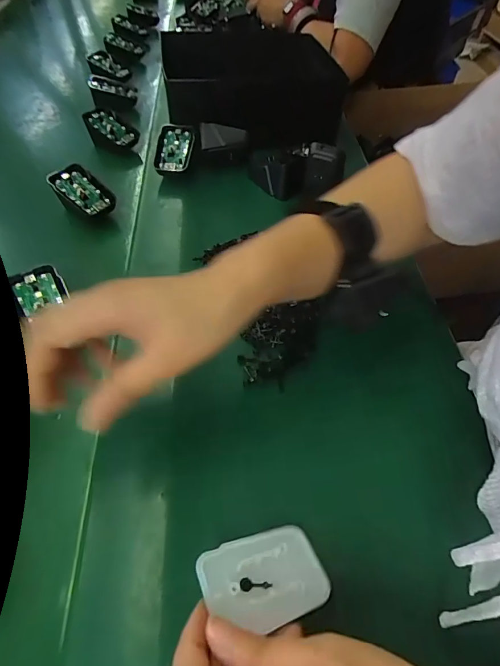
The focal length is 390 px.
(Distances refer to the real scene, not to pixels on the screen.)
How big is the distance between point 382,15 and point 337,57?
97mm

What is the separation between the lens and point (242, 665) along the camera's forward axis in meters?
0.16

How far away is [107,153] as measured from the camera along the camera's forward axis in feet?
1.65

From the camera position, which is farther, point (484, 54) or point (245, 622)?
point (484, 54)

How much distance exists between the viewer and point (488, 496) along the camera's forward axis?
0.21 metres

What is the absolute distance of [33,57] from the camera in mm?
970

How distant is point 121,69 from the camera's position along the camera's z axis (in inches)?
24.14

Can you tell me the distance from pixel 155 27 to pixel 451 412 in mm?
891

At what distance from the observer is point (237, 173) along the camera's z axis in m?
0.48

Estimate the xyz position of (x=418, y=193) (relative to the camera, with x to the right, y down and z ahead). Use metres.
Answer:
(0.124, -0.103, 0.283)

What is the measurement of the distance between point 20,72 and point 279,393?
46.40 inches

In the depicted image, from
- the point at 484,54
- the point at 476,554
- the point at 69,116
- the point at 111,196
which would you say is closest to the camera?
the point at 476,554

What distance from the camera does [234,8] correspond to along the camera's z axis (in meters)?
0.89

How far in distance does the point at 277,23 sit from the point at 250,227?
558mm

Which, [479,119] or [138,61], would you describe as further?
[138,61]

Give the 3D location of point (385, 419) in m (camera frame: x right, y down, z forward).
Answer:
(0.107, 0.069, 0.306)

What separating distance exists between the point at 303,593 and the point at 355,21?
81.6 centimetres

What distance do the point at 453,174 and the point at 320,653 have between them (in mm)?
272

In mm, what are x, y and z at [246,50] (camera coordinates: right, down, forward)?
(-6, -438, 598)

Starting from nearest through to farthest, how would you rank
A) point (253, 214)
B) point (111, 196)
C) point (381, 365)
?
point (381, 365) < point (111, 196) < point (253, 214)

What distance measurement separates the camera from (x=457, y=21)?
111.2cm

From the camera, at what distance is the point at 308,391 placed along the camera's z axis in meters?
0.32

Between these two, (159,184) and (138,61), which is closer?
(159,184)
